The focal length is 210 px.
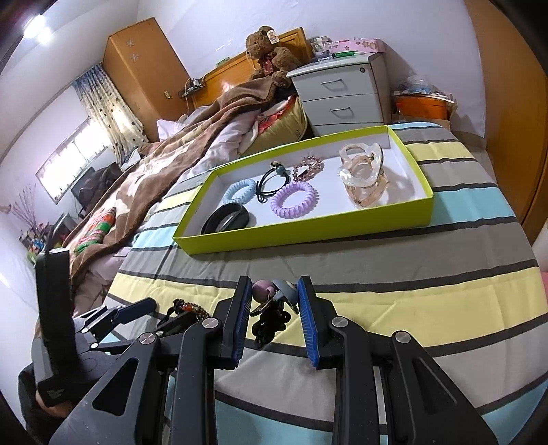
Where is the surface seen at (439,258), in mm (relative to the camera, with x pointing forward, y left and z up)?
(125, -130, -22)

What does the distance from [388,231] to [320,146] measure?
0.158 metres

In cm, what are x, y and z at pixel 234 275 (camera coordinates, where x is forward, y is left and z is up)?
(20.2, 3.7, -4.4)

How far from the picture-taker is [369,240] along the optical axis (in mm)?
166

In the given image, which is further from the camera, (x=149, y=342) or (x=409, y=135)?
(x=409, y=135)

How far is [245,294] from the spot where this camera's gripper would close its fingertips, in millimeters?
36

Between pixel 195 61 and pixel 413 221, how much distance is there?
233.4 cm

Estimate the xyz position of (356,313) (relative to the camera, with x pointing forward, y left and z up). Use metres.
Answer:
(0.132, -0.059, -0.059)

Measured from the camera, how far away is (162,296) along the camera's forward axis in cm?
22.1

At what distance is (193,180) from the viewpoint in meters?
0.431

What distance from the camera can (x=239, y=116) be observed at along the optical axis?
2.704 ft

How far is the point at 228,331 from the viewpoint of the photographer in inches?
2.84

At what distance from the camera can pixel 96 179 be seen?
68.39 inches

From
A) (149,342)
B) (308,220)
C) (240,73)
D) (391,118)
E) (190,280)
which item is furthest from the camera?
(240,73)

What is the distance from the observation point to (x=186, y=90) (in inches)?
64.56

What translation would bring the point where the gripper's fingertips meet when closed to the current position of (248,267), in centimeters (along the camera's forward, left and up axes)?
(7.2, 2.4, 0.0)

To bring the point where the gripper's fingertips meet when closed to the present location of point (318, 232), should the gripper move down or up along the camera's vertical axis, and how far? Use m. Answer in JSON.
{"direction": "up", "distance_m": 0.034}

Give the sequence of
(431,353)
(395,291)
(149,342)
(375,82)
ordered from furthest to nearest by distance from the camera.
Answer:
(375,82) → (395,291) → (431,353) → (149,342)

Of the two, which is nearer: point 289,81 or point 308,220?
point 308,220

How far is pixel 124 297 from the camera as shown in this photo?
0.255 metres

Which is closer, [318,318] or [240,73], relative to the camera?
[318,318]

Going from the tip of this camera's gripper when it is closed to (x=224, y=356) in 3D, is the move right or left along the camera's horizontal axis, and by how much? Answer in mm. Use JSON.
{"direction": "left", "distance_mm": 18}

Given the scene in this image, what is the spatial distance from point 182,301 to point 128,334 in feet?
0.356

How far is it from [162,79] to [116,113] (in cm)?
83.8

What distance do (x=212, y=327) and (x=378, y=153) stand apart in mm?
191

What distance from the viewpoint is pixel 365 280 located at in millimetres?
145

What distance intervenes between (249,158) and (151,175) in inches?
28.22
